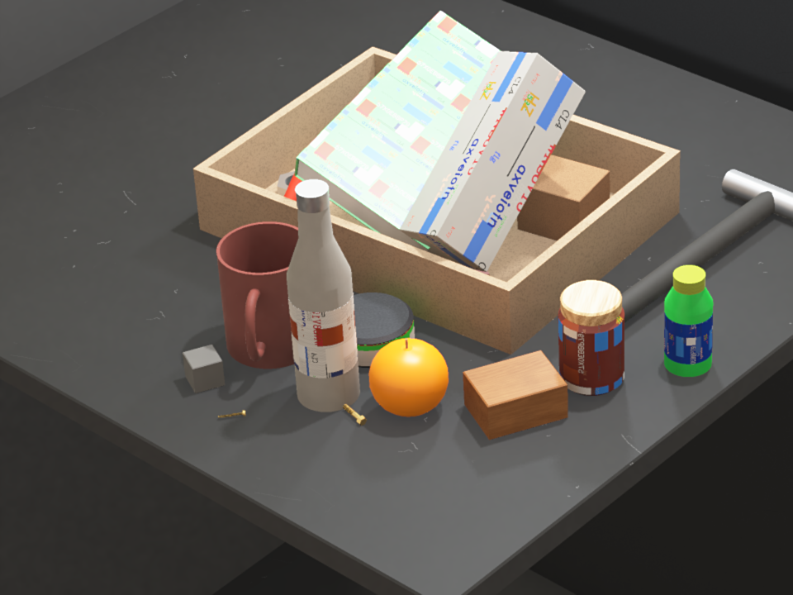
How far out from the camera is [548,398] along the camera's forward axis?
243.6 cm

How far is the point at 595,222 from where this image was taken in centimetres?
259.6

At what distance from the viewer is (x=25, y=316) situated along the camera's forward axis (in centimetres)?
264.1

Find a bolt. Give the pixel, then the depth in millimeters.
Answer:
[355,415], 2469 millimeters

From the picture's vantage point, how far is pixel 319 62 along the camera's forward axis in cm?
303.0

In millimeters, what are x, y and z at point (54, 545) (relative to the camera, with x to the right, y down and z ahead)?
(-435, 316, 3357)

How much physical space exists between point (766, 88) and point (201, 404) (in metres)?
0.80

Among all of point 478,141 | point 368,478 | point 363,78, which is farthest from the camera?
point 363,78

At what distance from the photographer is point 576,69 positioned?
117.64 inches

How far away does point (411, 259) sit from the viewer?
2.57 m

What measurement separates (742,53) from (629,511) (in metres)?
0.76

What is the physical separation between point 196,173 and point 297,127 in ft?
0.51

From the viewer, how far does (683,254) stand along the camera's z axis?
103.35 inches

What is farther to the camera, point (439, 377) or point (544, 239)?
point (544, 239)

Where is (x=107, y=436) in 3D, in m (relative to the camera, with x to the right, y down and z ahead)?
(-0.275, 0.133, 2.510)

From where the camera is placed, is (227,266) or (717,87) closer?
(227,266)

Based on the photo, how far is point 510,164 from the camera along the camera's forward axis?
256.8cm

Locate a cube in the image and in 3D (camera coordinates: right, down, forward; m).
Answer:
(203, 368), at (-0.184, 0.068, 2.507)

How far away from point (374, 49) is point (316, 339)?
1.829 feet
